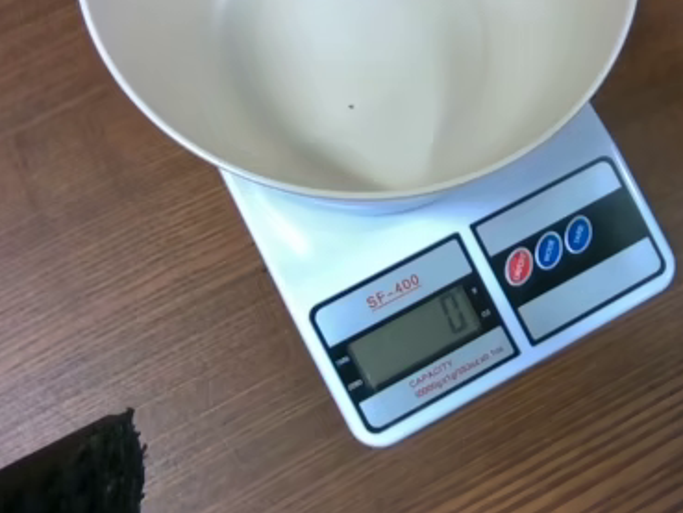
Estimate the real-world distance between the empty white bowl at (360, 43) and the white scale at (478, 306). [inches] 4.5
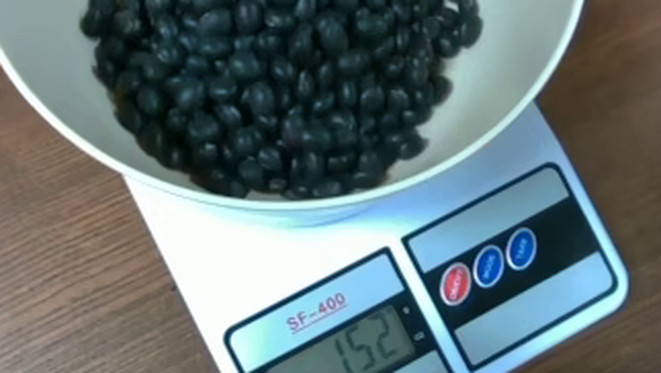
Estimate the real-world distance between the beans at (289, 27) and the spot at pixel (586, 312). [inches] 5.9
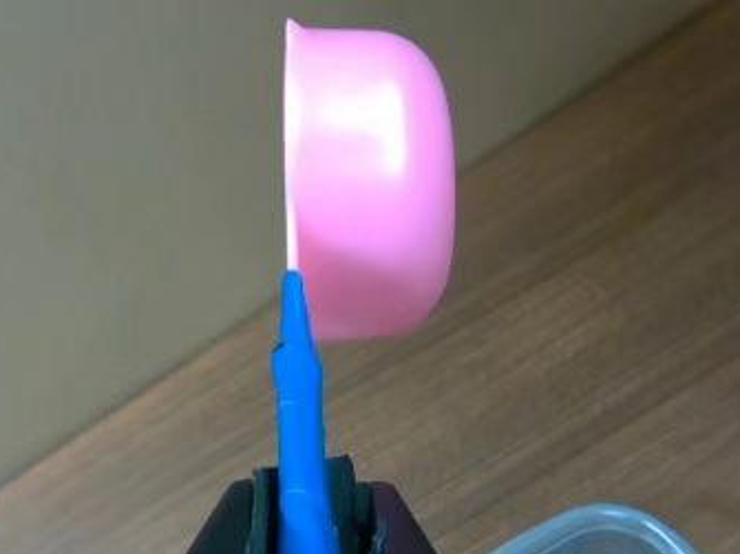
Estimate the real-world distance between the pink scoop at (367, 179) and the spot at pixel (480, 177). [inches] 19.1
